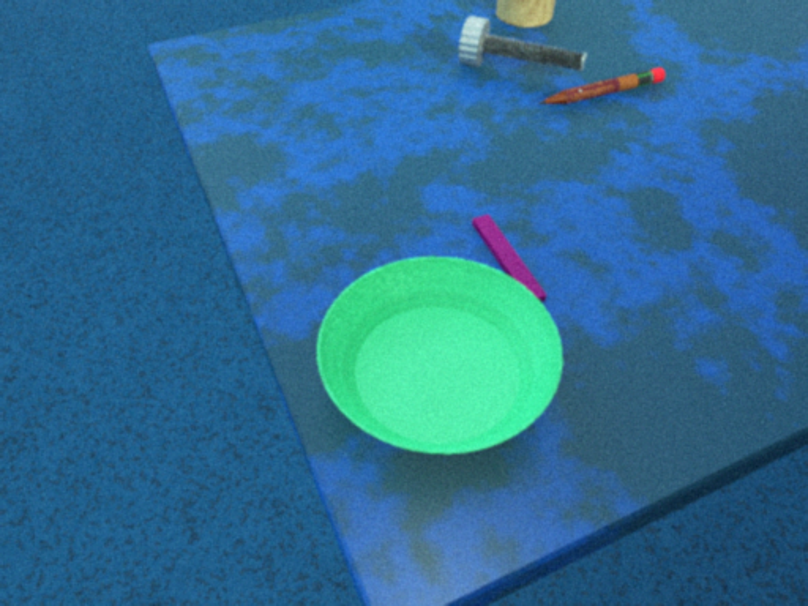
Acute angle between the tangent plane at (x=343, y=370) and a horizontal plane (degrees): 51
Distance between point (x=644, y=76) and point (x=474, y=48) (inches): 5.6
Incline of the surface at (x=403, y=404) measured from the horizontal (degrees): 0
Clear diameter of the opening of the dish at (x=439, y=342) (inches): 4.7
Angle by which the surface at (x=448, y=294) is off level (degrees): 51
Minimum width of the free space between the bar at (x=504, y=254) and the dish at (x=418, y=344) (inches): 1.0
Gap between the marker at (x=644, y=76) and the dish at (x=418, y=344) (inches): 8.4
